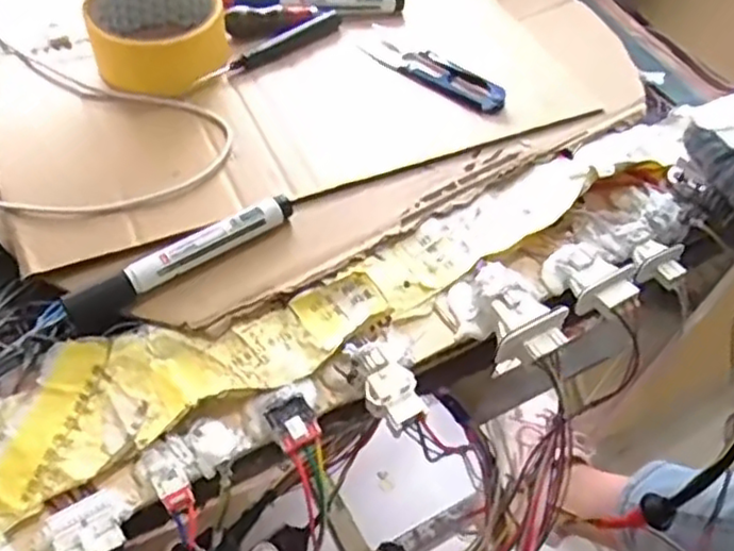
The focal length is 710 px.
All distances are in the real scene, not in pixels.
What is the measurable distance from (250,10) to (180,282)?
228mm

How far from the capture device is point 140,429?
13.35 inches

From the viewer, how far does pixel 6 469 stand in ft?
1.059

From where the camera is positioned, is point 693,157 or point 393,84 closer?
point 693,157

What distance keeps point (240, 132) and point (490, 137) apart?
0.539 ft

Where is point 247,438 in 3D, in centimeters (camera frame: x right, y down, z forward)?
(-5.8, 7.9, 34.4)

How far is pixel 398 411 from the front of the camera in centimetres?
34.2

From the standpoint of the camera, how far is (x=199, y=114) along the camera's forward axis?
462 millimetres

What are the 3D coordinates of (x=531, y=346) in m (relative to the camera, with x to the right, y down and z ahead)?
(0.085, 0.036, 0.365)

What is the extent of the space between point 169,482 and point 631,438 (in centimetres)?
100.5

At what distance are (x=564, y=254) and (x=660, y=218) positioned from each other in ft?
0.236

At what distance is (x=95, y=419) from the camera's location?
340 mm

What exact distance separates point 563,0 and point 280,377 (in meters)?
0.411

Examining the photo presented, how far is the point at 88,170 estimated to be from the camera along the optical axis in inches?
16.98

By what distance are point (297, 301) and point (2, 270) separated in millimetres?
173

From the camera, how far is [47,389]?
0.347 m

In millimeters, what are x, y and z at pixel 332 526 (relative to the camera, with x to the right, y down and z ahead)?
(-42, 307, 869)

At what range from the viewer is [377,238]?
40.5cm

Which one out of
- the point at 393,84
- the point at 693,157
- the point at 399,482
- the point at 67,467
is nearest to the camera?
the point at 67,467

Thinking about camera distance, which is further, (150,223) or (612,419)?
(612,419)

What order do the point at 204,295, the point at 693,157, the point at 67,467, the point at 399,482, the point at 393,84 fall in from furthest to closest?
the point at 399,482, the point at 393,84, the point at 693,157, the point at 204,295, the point at 67,467

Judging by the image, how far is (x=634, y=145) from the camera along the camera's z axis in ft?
1.561

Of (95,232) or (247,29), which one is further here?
(247,29)
